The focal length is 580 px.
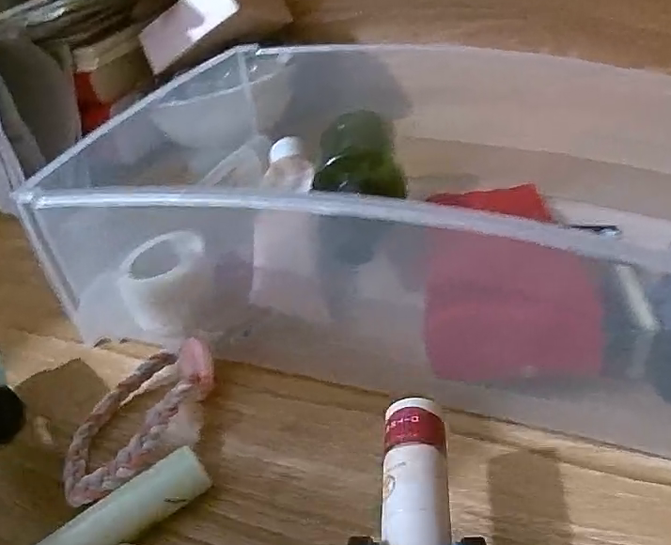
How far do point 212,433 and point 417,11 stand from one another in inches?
11.38

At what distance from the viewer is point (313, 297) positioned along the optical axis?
17.1 centimetres

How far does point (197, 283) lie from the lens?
189 millimetres

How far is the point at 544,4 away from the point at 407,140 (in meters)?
0.13

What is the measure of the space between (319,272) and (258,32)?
0.26 metres

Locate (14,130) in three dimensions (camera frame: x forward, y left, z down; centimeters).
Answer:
(31.6, 19.8, -9.9)

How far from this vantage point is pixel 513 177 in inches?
11.24

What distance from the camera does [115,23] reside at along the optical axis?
0.33 metres

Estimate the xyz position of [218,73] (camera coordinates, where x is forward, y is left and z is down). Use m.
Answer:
(0.292, 0.063, -0.107)

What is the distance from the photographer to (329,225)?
14.9 centimetres

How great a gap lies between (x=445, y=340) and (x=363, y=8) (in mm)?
282

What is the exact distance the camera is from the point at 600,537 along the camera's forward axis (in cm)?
13.5

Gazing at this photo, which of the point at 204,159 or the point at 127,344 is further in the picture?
the point at 204,159

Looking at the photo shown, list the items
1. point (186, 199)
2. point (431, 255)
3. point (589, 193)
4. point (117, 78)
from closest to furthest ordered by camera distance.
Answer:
point (431, 255), point (186, 199), point (589, 193), point (117, 78)

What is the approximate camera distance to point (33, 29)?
29.2 cm

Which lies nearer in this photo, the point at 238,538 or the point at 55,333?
the point at 238,538

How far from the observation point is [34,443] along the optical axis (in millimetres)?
199
